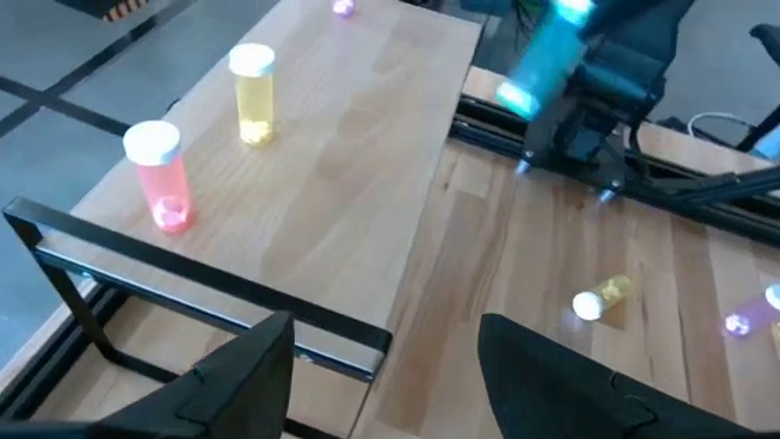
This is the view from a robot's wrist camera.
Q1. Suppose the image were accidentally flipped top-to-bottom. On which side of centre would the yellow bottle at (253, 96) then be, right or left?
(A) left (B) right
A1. A

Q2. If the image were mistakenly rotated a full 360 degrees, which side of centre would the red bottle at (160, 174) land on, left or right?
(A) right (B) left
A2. B

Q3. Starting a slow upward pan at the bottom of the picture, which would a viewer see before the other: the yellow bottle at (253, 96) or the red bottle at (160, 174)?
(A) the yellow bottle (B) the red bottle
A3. B

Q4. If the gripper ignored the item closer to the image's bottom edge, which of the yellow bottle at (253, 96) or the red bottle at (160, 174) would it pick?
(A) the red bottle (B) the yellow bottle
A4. B

